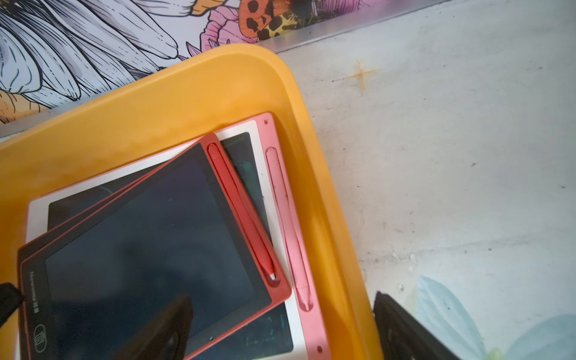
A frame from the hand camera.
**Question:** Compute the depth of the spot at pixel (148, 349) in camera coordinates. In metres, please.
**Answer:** 0.065 metres, roughly.

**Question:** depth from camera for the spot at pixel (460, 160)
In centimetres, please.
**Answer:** 16.8 centimetres from the camera.

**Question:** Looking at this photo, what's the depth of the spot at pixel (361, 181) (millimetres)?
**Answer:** I'd estimate 180 millimetres.

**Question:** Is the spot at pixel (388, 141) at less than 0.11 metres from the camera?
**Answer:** no

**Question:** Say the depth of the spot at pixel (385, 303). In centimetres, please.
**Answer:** 8.4 centimetres, roughly.

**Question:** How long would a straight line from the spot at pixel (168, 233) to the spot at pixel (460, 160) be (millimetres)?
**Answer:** Best guess: 260 millimetres.

